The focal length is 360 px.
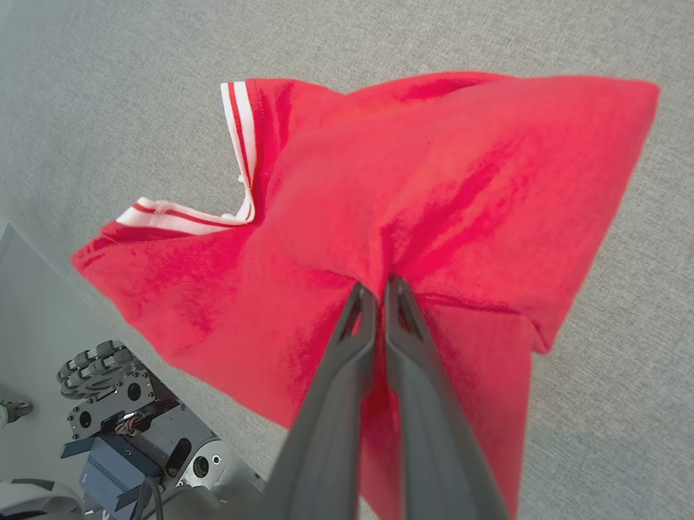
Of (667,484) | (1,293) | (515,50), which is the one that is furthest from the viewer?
(1,293)

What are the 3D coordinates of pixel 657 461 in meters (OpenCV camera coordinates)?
(0.145, 0.095, 0.154)

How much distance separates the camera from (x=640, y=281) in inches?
6.43

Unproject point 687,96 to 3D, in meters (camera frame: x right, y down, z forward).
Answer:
(0.172, -0.083, 0.166)

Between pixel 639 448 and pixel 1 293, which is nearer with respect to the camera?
pixel 639 448

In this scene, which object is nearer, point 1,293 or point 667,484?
point 667,484

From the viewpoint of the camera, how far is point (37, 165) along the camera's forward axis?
0.293m

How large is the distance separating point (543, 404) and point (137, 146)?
323 millimetres

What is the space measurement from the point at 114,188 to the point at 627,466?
14.35 inches

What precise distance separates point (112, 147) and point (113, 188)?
0.034m

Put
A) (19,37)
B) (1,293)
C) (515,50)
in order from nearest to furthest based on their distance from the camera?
1. (515,50)
2. (19,37)
3. (1,293)

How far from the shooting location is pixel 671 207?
16.2cm

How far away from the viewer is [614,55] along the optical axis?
0.181m

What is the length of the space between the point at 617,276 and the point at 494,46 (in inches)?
5.78

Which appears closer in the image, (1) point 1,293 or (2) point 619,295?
(2) point 619,295

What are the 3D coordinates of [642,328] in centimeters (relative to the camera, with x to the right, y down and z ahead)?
(14.1, 3.3, 16.1)

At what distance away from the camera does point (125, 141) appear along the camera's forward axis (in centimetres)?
28.2

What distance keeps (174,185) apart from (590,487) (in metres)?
0.310

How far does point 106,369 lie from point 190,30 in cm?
49.1

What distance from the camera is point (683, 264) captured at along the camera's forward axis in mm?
158

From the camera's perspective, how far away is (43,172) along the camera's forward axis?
29.0 centimetres

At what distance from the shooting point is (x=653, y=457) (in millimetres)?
155

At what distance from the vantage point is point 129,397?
20.72 inches
